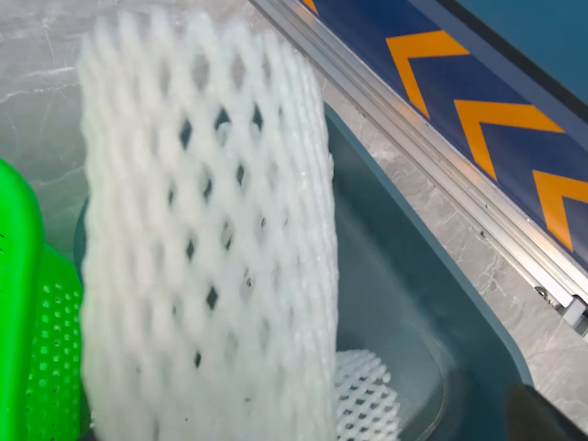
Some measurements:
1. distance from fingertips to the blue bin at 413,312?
15.6 centimeters.
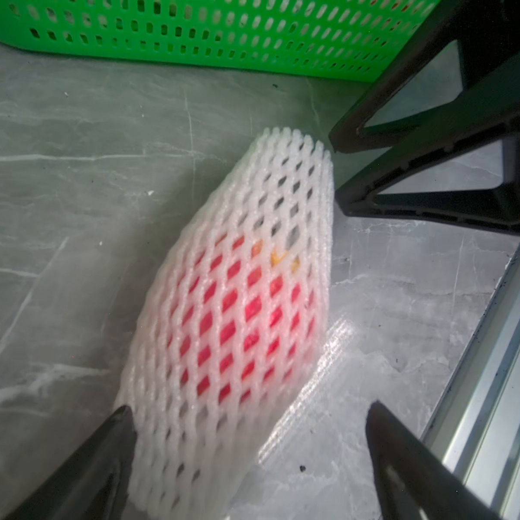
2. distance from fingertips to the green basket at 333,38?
20.9 centimeters.
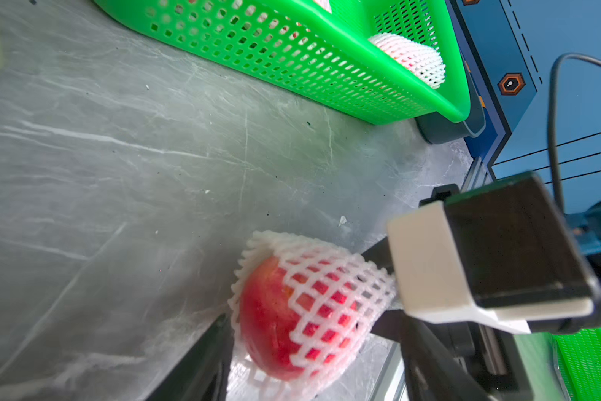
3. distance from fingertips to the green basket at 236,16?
15.4 centimeters.
